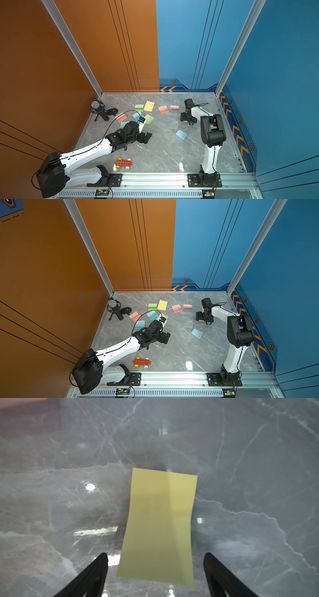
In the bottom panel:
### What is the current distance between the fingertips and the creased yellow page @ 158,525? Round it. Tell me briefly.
Distance is 3 cm.

